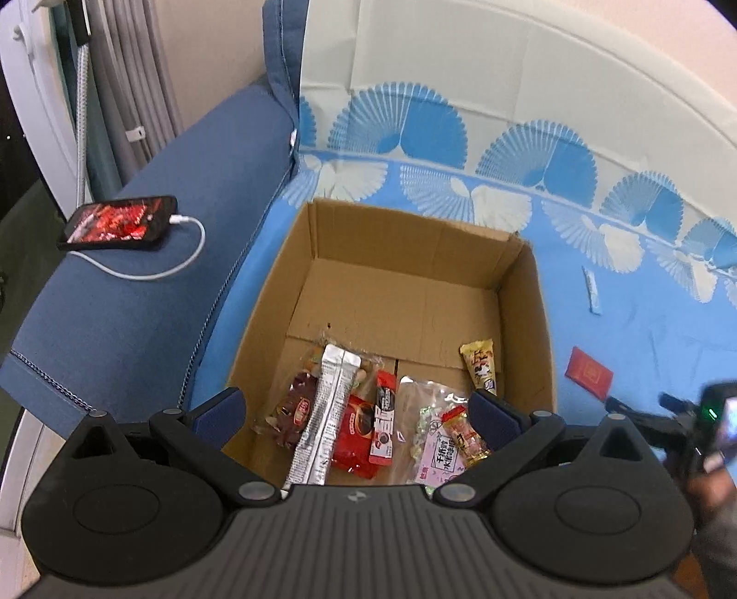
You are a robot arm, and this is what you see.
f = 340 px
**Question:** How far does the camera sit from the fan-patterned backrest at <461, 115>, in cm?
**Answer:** 53.2 centimetres

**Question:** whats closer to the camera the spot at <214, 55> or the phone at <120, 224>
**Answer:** The phone at <120, 224>

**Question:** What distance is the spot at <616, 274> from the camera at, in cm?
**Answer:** 46.7 centimetres

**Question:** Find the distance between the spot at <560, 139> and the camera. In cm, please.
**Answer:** 50.5 centimetres

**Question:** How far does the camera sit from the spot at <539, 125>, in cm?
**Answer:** 50.3 centimetres

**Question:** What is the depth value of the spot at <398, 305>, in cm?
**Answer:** 40.4 centimetres

